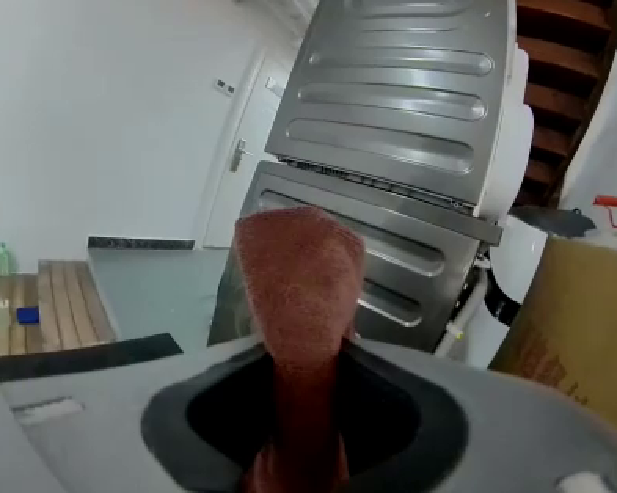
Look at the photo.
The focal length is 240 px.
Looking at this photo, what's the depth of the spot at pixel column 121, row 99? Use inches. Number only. 46.6
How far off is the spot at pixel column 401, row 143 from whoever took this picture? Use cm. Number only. 38.0
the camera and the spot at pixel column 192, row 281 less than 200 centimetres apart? yep
